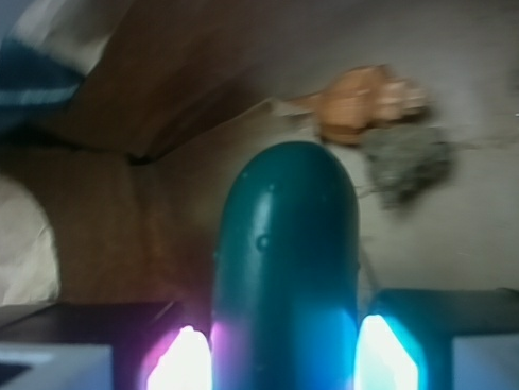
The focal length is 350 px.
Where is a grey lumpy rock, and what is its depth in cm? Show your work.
Pixel: (409, 155)
Opposite edges: (369, 171), (449, 145)
Size in the image = sqrt((449 - 369)^2 + (171 - 145)^2) = 84 px
True size: about 3.2 cm
Distance from the camera = focal length * true size / size in the image = 350 * 3.2 / 84 = 13.3 cm
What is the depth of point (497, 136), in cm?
14.8
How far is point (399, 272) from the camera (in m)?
0.16
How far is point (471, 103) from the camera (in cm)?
15.2
